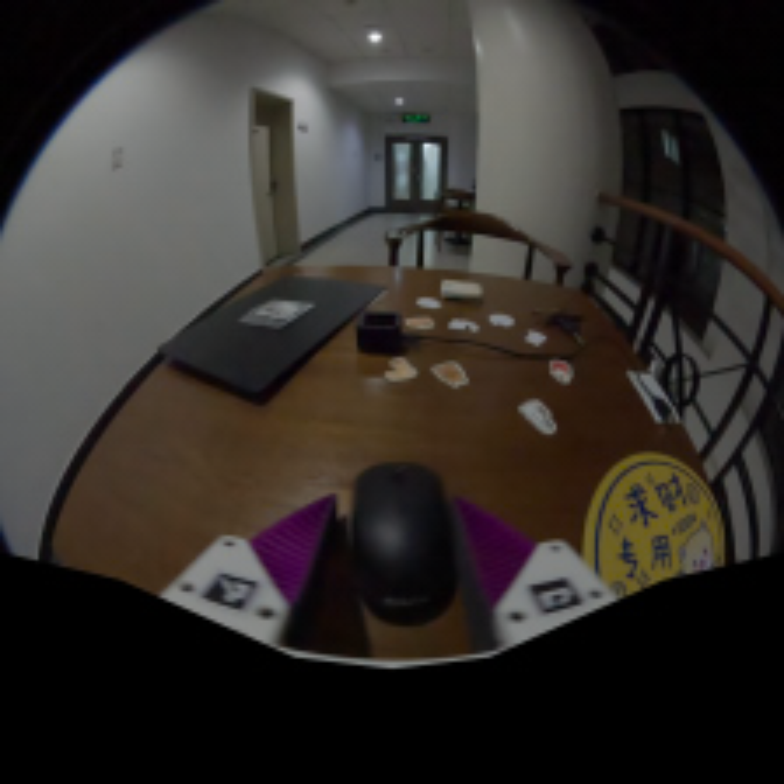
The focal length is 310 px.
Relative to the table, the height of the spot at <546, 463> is 0.0 cm.
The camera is 19.1 cm above the table.
